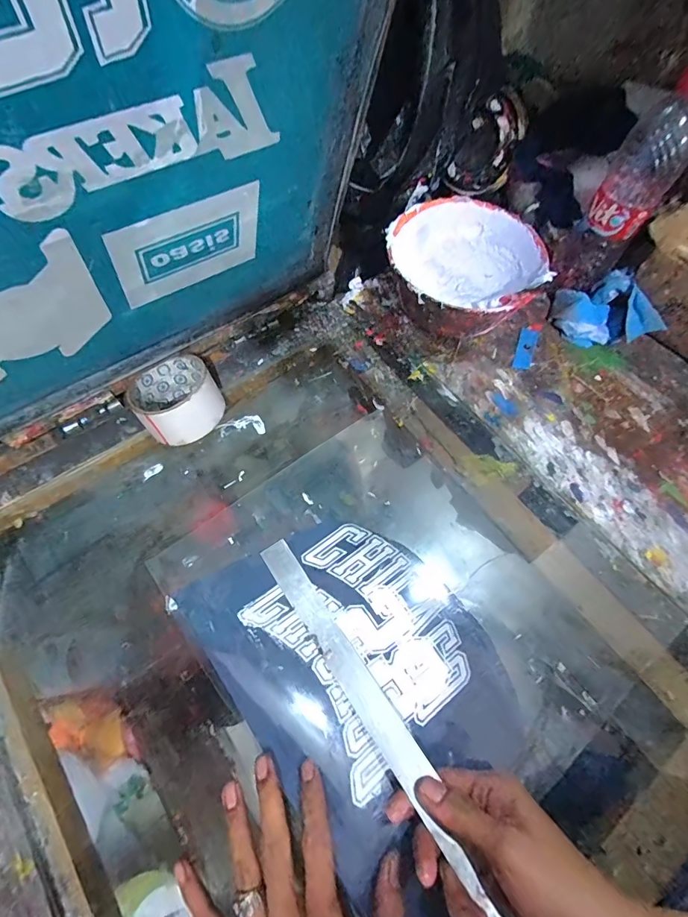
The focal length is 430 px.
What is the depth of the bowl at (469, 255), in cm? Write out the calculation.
Edge pixels: (389, 227), (552, 281)
True size: about 20.0 cm
Size in the image = sqrt((552 - 389)^2 + (281 - 227)^2) = 172 px
Depth = focal length * true size / size in the image = 430 * 20.0 / 172 = 50.0 cm
